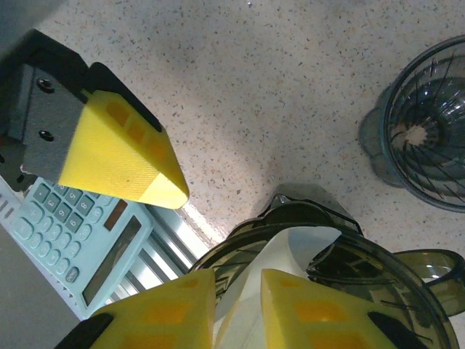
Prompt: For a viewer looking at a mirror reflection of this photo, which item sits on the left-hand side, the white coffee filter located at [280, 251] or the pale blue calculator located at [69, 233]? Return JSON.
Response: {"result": "the white coffee filter"}

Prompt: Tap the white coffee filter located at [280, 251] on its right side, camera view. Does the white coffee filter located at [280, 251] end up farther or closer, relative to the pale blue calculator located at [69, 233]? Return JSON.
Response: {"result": "closer"}

